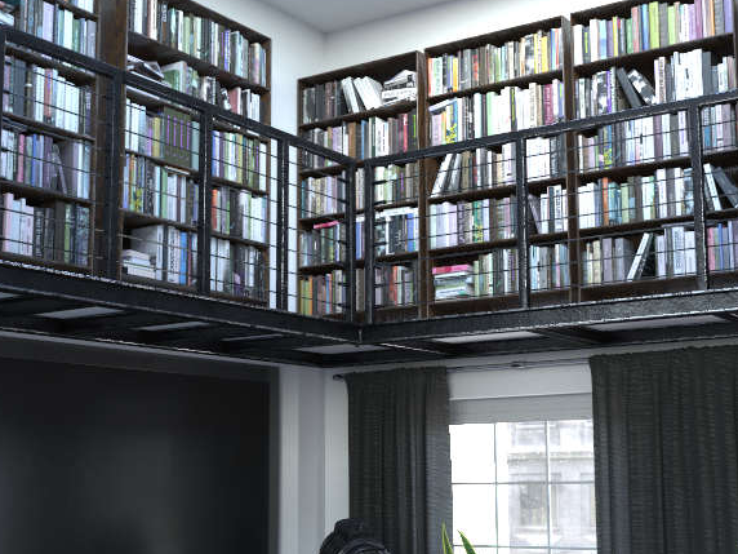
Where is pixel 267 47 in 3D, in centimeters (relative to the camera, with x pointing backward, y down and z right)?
(-630, -125, -55)

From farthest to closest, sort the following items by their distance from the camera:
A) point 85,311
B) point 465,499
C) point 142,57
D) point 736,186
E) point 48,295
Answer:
1. point 465,499
2. point 142,57
3. point 736,186
4. point 85,311
5. point 48,295

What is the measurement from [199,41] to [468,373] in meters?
2.26

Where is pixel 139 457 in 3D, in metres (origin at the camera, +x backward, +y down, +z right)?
(-5.76, 0.90, -1.14)

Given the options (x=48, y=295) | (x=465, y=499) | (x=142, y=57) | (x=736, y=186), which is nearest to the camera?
(x=48, y=295)

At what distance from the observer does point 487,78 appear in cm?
620

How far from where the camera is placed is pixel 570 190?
5810mm

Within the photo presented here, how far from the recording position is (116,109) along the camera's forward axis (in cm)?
446

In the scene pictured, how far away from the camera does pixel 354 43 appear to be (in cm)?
710

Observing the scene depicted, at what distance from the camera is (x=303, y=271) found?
6778 mm

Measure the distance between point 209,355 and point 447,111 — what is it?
185cm

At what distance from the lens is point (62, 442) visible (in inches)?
212

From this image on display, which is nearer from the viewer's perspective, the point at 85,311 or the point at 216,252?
the point at 85,311

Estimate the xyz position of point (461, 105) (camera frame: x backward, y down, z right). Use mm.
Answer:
(-6269, -939, 507)

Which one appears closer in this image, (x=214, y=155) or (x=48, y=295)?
(x=48, y=295)

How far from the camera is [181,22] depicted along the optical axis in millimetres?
5800

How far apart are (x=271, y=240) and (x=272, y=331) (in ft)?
5.15

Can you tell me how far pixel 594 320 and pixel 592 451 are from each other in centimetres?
133

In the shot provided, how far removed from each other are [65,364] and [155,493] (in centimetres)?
85

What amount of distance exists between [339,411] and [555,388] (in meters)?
1.42

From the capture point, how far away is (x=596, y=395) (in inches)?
226

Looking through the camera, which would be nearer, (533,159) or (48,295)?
(48,295)

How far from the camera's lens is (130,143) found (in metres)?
5.40
